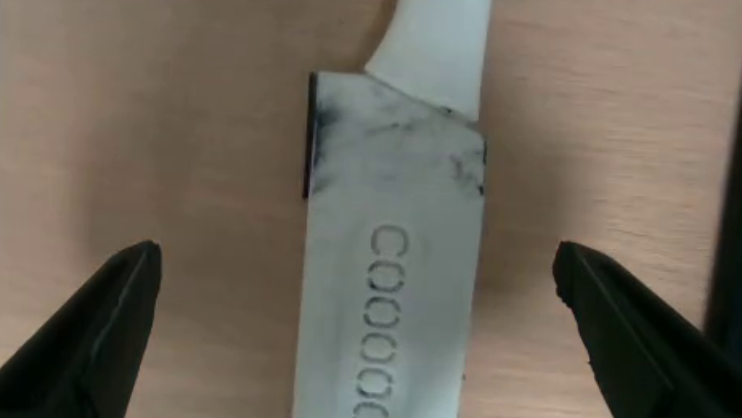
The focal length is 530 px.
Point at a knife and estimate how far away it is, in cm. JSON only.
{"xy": [397, 399], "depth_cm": 14.1}
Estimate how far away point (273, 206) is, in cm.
14.7
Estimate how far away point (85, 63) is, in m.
0.141
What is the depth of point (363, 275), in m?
0.139
